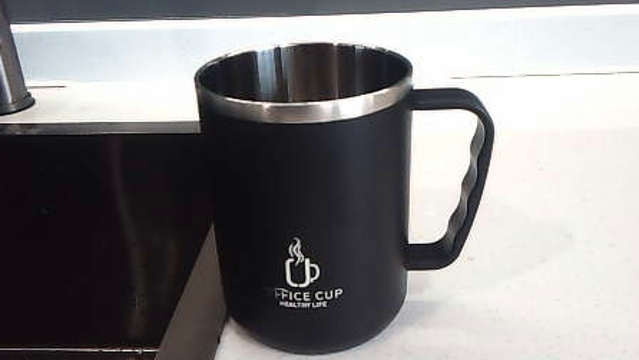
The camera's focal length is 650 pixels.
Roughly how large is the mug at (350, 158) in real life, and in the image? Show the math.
Actual span ≈ 12.2 cm
Endpoints: (335, 43), (375, 333)
Span in pixels = √((375 − 335)² + (333 − 43)²) = 293 px
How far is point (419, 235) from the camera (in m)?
0.347
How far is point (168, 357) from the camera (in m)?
0.263
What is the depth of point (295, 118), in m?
0.215
